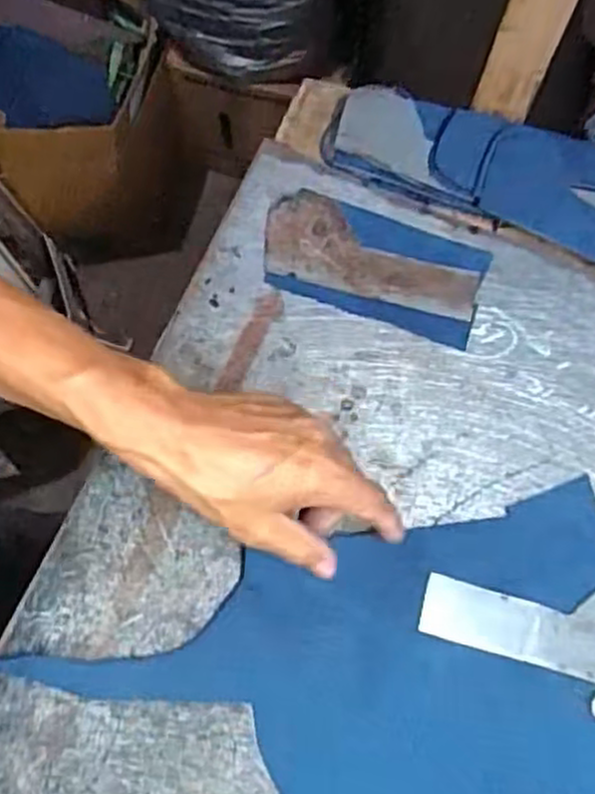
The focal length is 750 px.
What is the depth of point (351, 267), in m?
0.494
